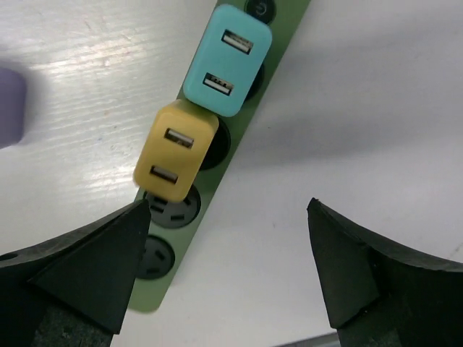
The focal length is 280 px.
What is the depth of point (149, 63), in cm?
18.0
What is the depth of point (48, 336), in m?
0.075
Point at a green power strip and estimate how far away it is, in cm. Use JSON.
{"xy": [282, 14], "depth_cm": 15.4}
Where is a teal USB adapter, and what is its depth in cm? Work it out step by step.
Location: (235, 43)
Edge pixels: (205, 107), (248, 15)
Size in the image = √((248 − 205)² + (107 − 15)²) = 102 px
True size ≈ 4.0 cm
Depth = focal length × true size ÷ size in the image = 280 × 4.0 ÷ 102 = 11.0 cm
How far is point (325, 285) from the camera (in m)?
0.119
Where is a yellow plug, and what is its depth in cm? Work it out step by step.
Location: (184, 128)
Edge pixels: (147, 137), (201, 161)
Size in the image = √((201 − 147)² + (161 − 137)²) = 59 px
True size ≈ 2.6 cm
Depth = focal length × true size ÷ size in the image = 280 × 2.6 ÷ 59 = 12.3 cm
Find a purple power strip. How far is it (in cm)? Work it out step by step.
Location: (13, 88)
Edge pixels: (13, 71), (13, 143)
Size in the image = 143 − 71 = 72 px
True size ≈ 4.4 cm
Depth = focal length × true size ÷ size in the image = 280 × 4.4 ÷ 72 = 17.1 cm
